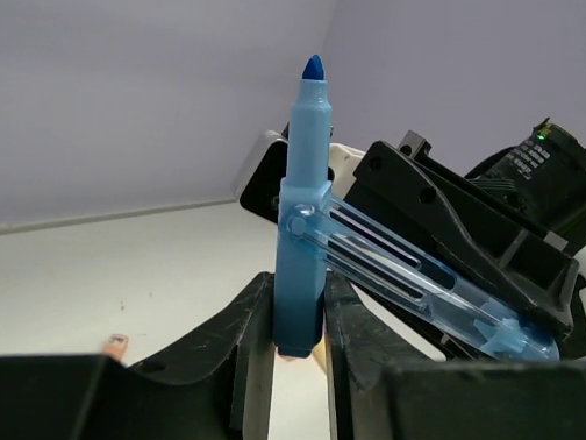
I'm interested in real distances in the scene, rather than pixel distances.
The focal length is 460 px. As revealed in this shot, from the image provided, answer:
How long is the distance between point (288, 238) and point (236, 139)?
806 millimetres

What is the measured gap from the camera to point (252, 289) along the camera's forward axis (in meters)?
0.122

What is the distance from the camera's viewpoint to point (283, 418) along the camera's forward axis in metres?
0.465

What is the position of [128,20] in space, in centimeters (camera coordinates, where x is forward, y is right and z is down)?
(63.5, -22.4, -27.2)

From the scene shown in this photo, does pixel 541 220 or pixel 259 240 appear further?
pixel 259 240

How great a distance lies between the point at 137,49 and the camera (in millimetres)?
665

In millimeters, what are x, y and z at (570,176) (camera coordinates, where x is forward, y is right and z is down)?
(245, 155, -24)

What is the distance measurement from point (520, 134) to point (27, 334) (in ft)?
2.397

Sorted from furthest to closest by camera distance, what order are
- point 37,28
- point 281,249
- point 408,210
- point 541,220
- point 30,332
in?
point 37,28 → point 30,332 → point 541,220 → point 408,210 → point 281,249

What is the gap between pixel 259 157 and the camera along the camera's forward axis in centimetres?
24.0

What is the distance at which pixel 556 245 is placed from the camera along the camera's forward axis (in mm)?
191

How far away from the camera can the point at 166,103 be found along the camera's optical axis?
746mm

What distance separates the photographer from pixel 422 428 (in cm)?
3.1

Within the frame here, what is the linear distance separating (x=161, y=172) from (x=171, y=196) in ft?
0.196

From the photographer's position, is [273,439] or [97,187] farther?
[97,187]

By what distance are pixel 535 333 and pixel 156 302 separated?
1.717 feet

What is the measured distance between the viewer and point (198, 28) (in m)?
0.717

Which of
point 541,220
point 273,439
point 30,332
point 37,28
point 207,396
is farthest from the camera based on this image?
point 37,28

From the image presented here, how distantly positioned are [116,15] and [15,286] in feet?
1.212

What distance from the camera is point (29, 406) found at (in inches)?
1.32

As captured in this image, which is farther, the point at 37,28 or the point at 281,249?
the point at 37,28

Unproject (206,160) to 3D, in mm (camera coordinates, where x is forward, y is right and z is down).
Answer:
(874, -163, -113)

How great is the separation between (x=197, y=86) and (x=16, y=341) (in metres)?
0.476
